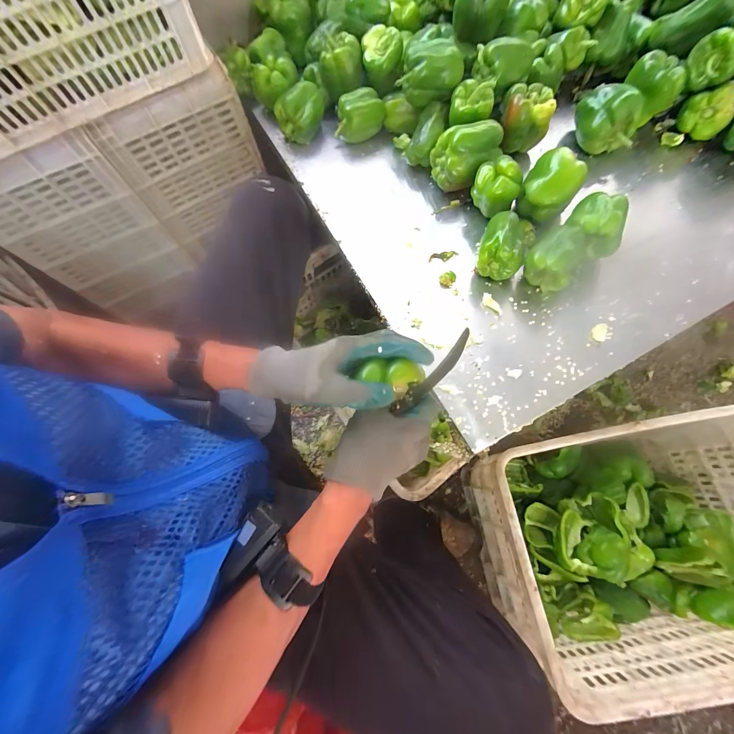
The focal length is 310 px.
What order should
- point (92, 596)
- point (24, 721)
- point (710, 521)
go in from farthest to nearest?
1. point (710, 521)
2. point (92, 596)
3. point (24, 721)

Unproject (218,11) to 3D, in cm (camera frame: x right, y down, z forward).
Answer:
(-36.0, -86.1, 75.9)

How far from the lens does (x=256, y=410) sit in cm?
45.6

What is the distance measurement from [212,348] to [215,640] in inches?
10.78

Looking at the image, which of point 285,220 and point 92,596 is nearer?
point 92,596

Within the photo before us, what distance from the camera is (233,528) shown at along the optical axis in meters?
0.305

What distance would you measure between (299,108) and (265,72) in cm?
11.5

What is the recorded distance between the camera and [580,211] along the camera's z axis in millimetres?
498

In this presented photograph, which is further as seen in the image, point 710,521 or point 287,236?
point 710,521

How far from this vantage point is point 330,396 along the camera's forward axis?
320mm

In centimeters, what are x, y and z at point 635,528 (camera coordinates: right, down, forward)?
(53.4, 32.2, 62.4)

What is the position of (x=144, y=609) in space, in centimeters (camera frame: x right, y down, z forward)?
(-15.8, 17.2, 22.3)

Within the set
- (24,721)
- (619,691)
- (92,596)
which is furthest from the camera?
(619,691)

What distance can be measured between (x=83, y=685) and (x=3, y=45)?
77.1 centimetres

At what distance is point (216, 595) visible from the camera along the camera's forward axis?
0.290m

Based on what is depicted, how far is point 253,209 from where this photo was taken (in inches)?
18.78

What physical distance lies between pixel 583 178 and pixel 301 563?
0.680 meters

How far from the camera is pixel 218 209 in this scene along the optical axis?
0.803m

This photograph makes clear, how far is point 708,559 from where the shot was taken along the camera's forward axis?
1.779 feet

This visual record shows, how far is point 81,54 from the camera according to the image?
48.8cm

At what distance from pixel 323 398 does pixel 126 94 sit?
26.46 inches

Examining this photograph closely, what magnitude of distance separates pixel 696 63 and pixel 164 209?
109.6 centimetres

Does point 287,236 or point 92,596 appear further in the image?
point 287,236
